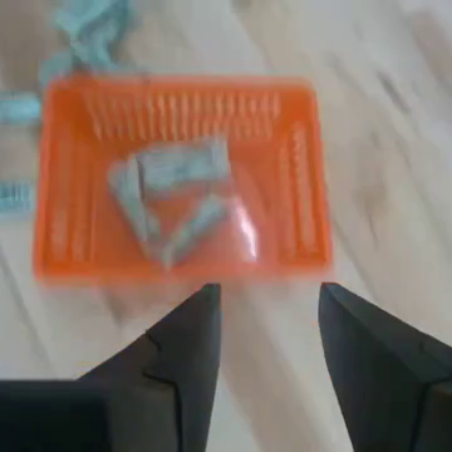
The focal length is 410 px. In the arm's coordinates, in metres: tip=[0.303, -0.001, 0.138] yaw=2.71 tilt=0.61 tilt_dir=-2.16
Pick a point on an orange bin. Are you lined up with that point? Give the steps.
Orange bin: pixel (112, 114)
Spot straight below the gripper: (224, 316)
Gap right in the image: about -0.072 m
Gap up in the image: about 0.120 m
Image right, in the arm's axes = (cos(yaw), sin(yaw)) = (cos(2.71), sin(2.71)) = (-0.908, 0.418)
Image up, in the arm's axes = (-sin(yaw), cos(yaw)) = (-0.418, -0.908)
Move = gap right * image right + gap up * image up = -0.072 * (-0.908, 0.418) + 0.120 * (-0.418, -0.908) = (0.015, -0.139) m
Goal = tip + move = (0.303, -0.001) + (0.015, -0.139) = (0.318, -0.140) m
Length of the move = sqrt(0.015^2 + (-0.139)^2) = 0.140 m
Lined up (within 0.02 m)? 0.140 >= 0.02, so no
